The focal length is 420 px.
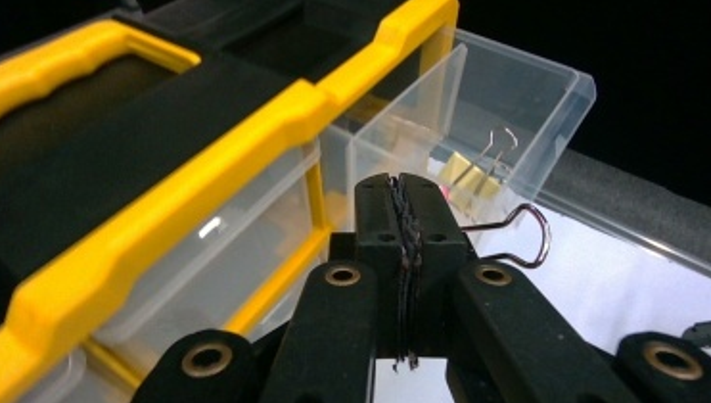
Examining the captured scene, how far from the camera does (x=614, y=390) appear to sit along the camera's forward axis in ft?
0.17

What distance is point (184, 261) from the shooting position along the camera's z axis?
15.8 cm

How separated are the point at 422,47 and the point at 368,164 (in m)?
0.11

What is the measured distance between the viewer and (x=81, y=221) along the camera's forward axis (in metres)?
0.13

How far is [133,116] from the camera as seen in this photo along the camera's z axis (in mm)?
167

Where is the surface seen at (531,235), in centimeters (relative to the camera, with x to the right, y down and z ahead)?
(21.5, 4.1, 50.9)

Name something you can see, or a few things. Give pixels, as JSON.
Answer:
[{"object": "gold binder clip", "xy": [472, 169]}, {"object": "pulled-out clear drawer", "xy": [531, 94]}]

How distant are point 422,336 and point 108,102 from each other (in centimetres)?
19.0

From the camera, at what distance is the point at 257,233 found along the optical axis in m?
0.20

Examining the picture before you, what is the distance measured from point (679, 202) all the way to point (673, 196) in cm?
2.3

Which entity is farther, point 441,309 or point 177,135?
point 177,135

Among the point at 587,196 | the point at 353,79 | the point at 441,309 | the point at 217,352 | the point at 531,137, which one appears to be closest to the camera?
the point at 217,352

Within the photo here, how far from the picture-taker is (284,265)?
0.24 metres

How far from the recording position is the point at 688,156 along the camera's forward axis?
111.0 centimetres

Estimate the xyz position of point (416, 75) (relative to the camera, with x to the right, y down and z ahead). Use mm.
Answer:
(41, -85, 280)

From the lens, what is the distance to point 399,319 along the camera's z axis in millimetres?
87

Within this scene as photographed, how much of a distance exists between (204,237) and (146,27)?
0.442 feet

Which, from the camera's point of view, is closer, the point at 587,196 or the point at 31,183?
the point at 31,183
